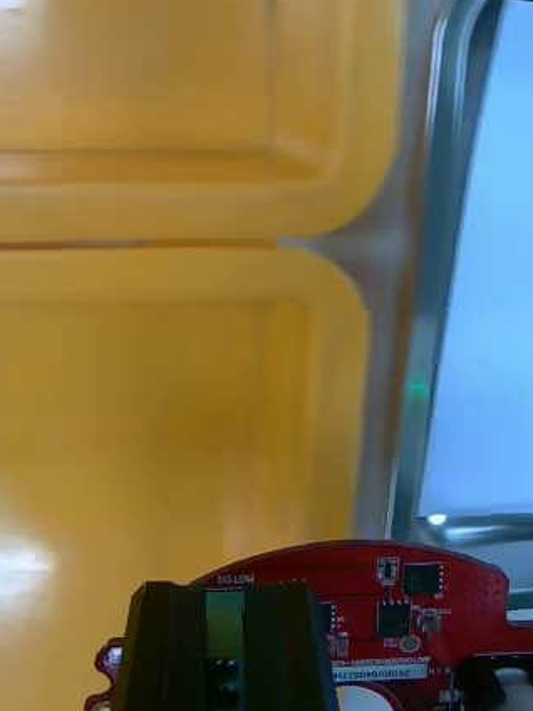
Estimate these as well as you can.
i need the depth for the spot at pixel <481, 450>
Answer in centimetres. No need to be exact.
The z-distance from the camera to the spot at pixel <481, 450> is 29 cm.

If I'm looking through this camera, how far away is the spot at pixel <498, 98>, in centimetres? No need to be exact.
Measured from the camera, the spot at pixel <498, 98> is 24 cm away.

distance camera the spot at pixel <29, 327>
Answer in centimetres. No need to be exact.
The distance from the camera to the spot at pixel <29, 327> is 24 cm.

Could you tell me how far apart the spot at pixel <29, 327> and the spot at pixel <498, 217> really are, in centimetres? No need to be exact.
distance from the spot at pixel <29, 327> to the spot at pixel <498, 217> is roughly 18 cm

